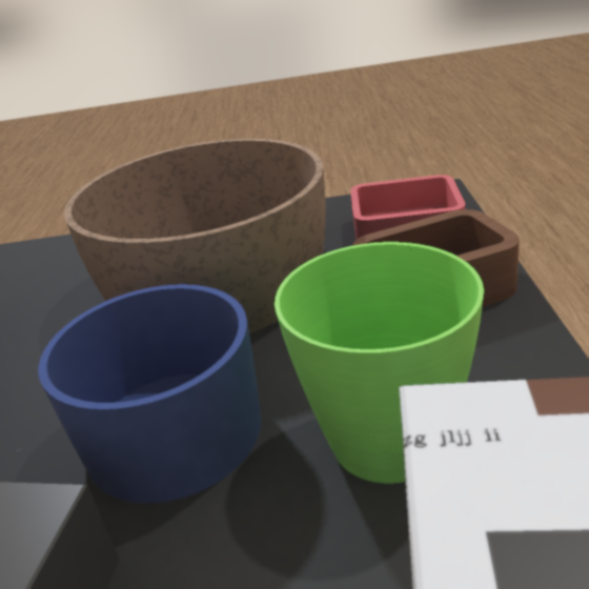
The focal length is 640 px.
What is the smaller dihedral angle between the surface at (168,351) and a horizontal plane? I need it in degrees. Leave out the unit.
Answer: 86
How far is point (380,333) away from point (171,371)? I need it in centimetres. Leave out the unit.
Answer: 11
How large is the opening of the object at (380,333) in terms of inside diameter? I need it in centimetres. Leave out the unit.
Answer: 7
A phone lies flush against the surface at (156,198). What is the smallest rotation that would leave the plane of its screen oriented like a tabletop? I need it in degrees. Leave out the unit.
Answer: 83
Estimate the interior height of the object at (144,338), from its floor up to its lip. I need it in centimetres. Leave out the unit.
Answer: 5
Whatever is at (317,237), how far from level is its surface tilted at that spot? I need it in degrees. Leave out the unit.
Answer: 82
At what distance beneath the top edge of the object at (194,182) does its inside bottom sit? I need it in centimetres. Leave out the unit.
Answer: 6
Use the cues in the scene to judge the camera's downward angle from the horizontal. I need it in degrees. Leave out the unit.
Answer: 31
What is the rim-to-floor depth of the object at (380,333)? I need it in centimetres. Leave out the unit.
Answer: 7
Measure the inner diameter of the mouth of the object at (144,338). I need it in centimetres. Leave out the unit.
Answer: 8
